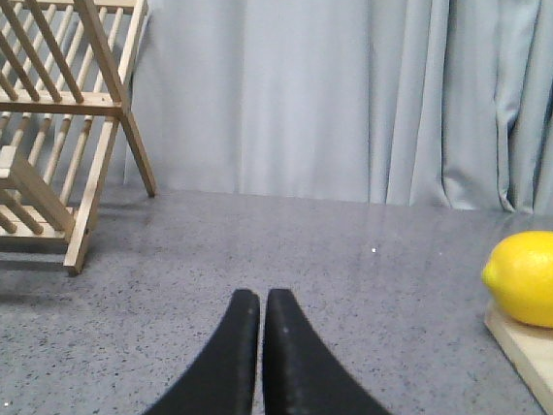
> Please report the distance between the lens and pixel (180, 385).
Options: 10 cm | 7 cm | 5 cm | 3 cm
7 cm
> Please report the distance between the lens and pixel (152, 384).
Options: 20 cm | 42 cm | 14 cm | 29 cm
29 cm
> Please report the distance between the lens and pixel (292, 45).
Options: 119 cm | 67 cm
67 cm
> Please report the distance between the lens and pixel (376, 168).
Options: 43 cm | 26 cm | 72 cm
72 cm
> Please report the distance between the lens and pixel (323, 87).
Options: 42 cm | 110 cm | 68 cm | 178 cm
68 cm
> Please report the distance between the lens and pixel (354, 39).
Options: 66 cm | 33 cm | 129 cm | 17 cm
66 cm
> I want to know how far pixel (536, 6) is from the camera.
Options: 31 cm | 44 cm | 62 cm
62 cm
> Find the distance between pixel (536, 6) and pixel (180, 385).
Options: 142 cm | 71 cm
71 cm
